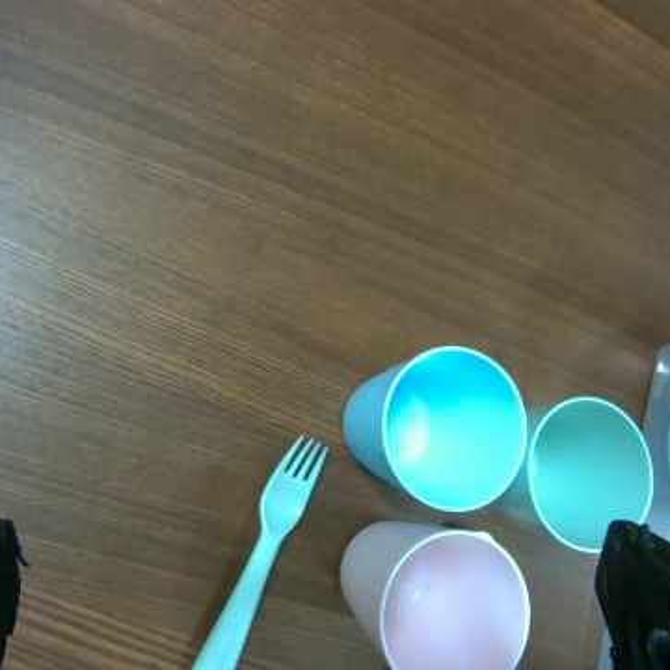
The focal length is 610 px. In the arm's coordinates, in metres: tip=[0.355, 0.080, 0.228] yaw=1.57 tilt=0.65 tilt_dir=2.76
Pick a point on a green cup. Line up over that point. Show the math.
Green cup: pixel (581, 486)
Going straight down, the gripper lands at: (188, 458)
Gap right in the image: about 0.212 m
Gap up in the image: about -0.014 m
Image right, in the arm's axes = (cos(yaw), sin(yaw)) = (cos(1.57), sin(1.57)) = (0.001, 1.000)
Image up, in the arm's axes = (-sin(yaw), cos(yaw)) = (-1.000, 0.001)
Move = gap right * image right + gap up * image up = 0.212 * (0.001, 1.000) + (-0.014) * (-1.000, 0.001) = (0.014, 0.212) m
Target = tip + move = (0.355, 0.080) + (0.014, 0.212) = (0.369, 0.292) m
Length of the move = sqrt(0.014^2 + 0.212^2) = 0.212 m
Lined up before moving (within 0.02 m)? 0.212 >= 0.02, so no
